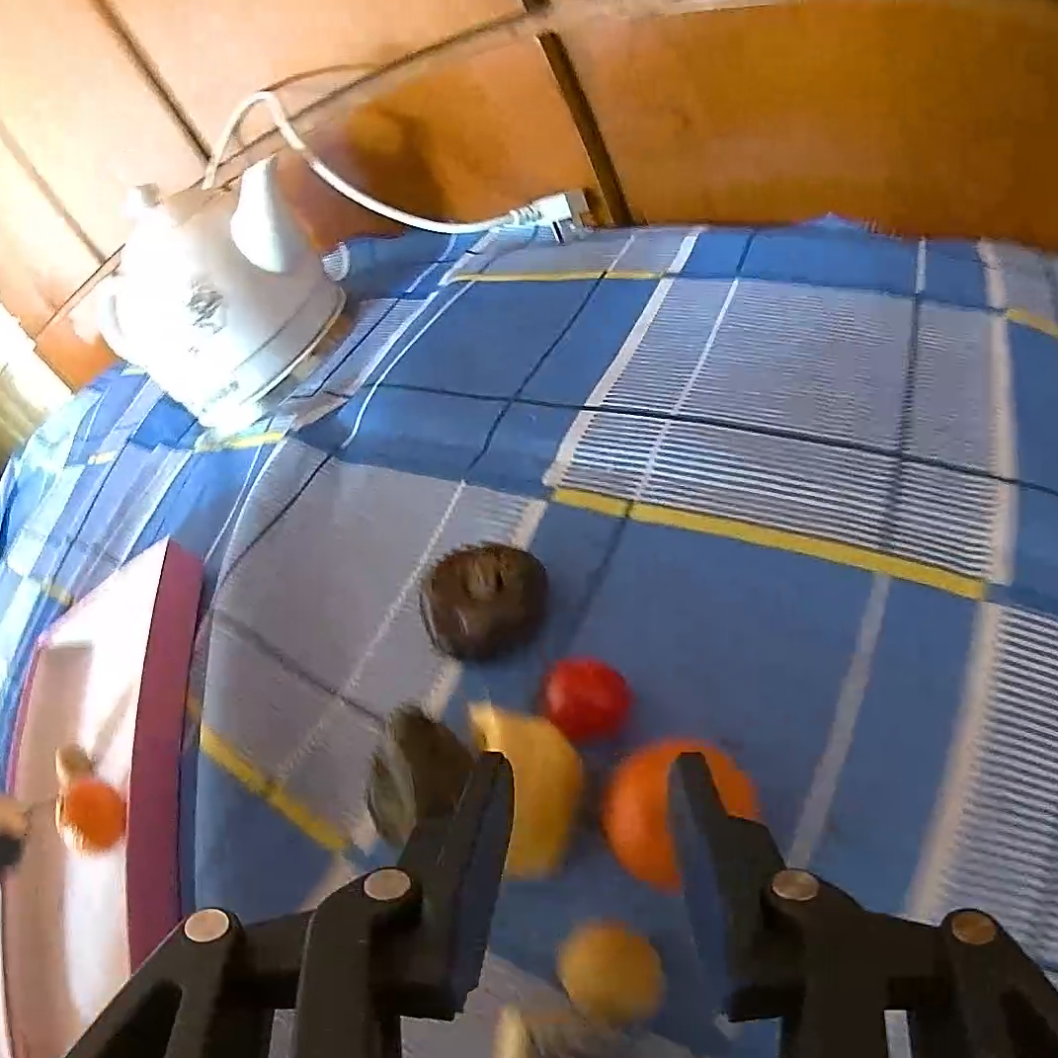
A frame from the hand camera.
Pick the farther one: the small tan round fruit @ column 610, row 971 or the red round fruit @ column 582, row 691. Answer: Looks like the red round fruit.
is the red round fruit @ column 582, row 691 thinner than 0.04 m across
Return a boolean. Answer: True
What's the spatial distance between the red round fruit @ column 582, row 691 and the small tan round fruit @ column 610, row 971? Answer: The distance is about 0.080 m.
